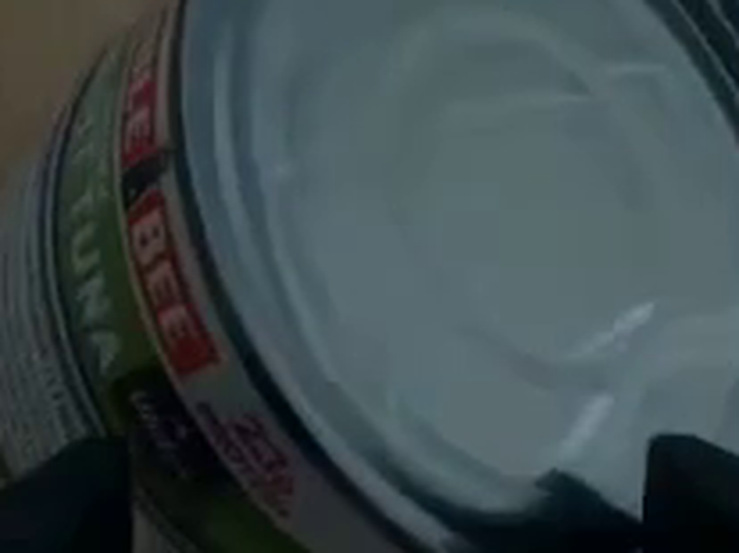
Input: What's the spatial distance between the silver-topped tin at <458, 226> and the spot at <76, 208> (millimetres)?
Output: Approximately 39 mm.
Input: Given 200 mm, is the silver-topped tin at <458, 226> nearer the camera than that? (Y/N)
Output: Y.
Input: More than 90 mm between the camera and the spot at <572, 269>? (Y/N)
Output: Y.
Input: How far off is the spot at <405, 372> from whoever took this picture (millimetres)?
Output: Approximately 106 mm.
Input: What is the depth value of the spot at <662, 540> (millimetres)?
Output: Approximately 104 mm.
Input: What's the as-the-crow-flies distance from the spot at <423, 529> to the spot at <405, 372> (millimetres)?
Output: Approximately 14 mm.
